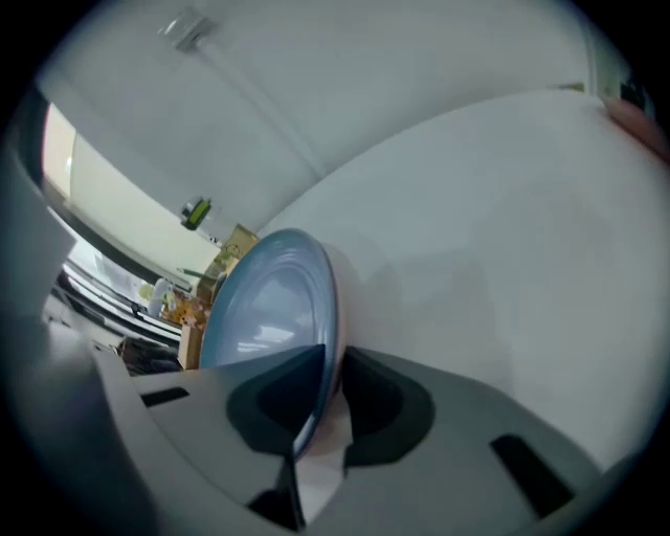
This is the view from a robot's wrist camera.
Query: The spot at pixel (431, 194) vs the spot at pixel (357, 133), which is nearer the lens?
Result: spot at pixel (431, 194)
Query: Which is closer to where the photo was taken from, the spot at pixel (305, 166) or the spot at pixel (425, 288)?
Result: spot at pixel (425, 288)
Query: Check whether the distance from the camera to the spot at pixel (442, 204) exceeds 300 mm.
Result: no
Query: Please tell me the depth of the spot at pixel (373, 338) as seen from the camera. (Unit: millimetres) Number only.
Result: 128
